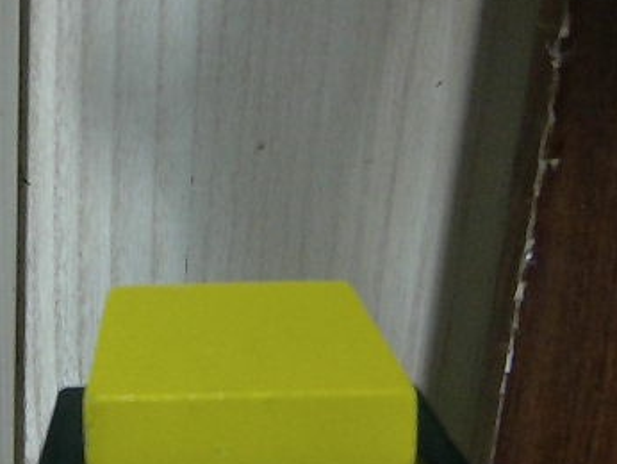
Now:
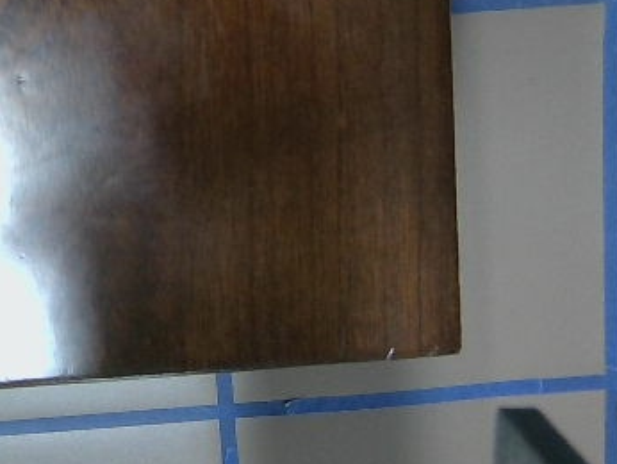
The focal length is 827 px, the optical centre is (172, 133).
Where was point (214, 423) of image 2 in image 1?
out of view
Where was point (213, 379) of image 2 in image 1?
out of view
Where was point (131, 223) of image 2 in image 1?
out of view
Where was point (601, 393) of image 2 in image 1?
out of view
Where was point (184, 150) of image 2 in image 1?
out of view
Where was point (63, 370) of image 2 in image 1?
out of view
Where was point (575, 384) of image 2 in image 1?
out of view
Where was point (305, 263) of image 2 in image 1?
out of view
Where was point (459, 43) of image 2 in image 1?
out of view
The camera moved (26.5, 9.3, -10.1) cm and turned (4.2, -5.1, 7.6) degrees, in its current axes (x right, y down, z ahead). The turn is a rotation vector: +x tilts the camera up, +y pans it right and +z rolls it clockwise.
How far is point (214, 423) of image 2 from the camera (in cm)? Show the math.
Same point in image 1: out of view, so can't triangulate
Estimated depth ≈ 52.0 cm
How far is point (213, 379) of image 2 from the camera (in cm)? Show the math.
Same point in image 1: out of view, so can't triangulate
Estimated depth ≈ 51.5 cm
